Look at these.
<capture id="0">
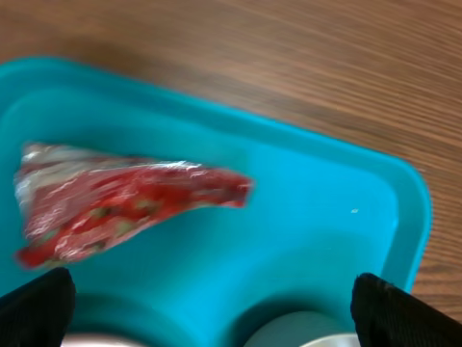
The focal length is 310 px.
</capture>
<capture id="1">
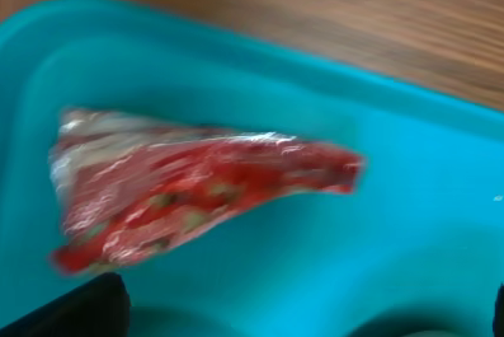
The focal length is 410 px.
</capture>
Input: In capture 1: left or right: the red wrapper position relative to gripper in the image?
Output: left
